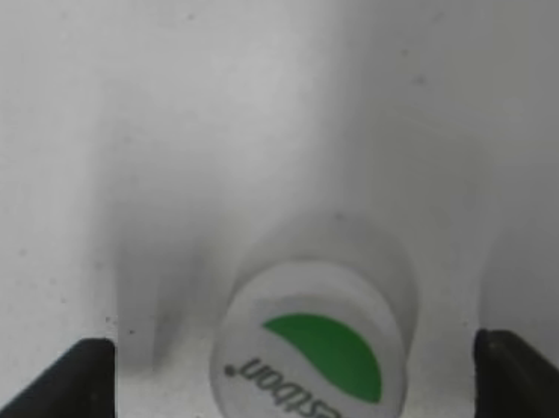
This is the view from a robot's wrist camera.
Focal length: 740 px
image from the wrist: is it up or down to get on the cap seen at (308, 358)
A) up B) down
A)
